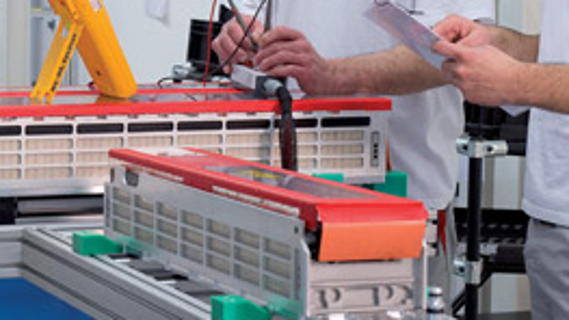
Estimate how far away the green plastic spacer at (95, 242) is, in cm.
213.3
